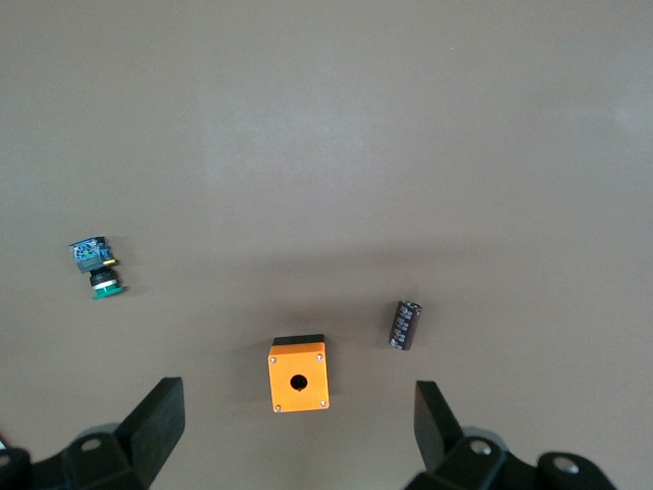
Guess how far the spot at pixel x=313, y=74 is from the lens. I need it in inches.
That's 19.8 inches.

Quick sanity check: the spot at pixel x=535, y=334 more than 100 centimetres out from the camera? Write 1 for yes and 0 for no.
0

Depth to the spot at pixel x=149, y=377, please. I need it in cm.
56.1 centimetres.

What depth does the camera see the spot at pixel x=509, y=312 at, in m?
About 0.559 metres.

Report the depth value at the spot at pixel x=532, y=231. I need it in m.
About 0.542 metres.

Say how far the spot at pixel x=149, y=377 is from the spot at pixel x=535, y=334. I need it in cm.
Close to 55.7 centimetres.

